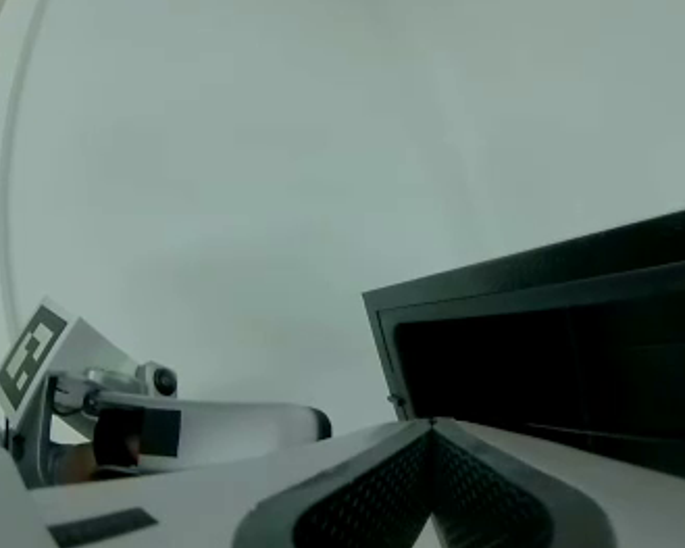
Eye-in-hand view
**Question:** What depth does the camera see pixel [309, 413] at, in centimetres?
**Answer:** It's roughly 13.3 cm from the lens.

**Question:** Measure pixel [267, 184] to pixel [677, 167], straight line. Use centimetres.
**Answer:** About 77.7 cm apart.

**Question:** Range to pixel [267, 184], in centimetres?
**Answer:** That's 58.4 cm.

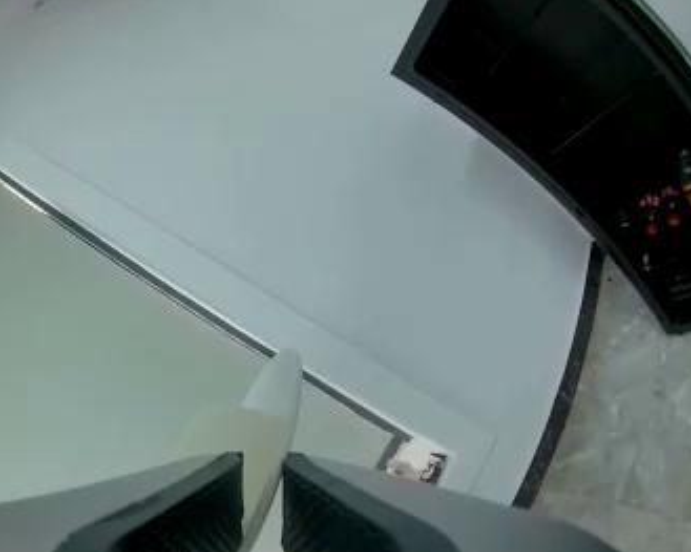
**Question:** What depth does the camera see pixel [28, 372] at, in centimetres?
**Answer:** It's roughly 56.7 cm from the lens.

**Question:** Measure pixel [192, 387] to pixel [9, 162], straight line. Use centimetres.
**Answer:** About 89.0 cm apart.

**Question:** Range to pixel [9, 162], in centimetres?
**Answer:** That's 59.6 cm.

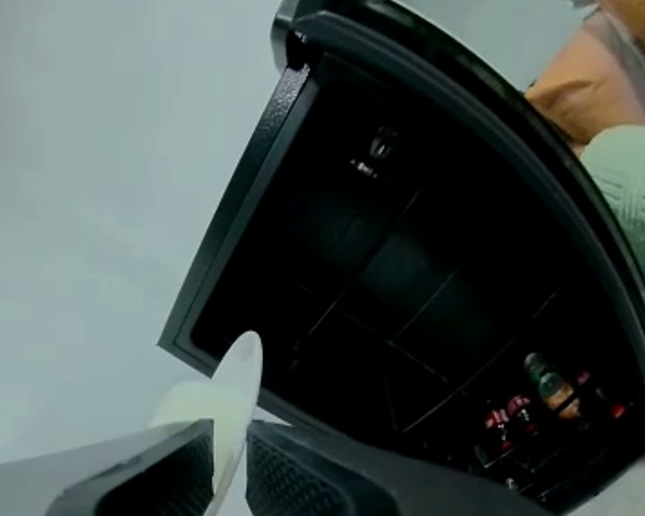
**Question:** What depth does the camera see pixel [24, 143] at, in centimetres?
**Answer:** It's roughly 55.6 cm from the lens.

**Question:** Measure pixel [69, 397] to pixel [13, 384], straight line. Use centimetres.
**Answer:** About 12.2 cm apart.

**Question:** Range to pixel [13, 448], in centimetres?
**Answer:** That's 19.8 cm.

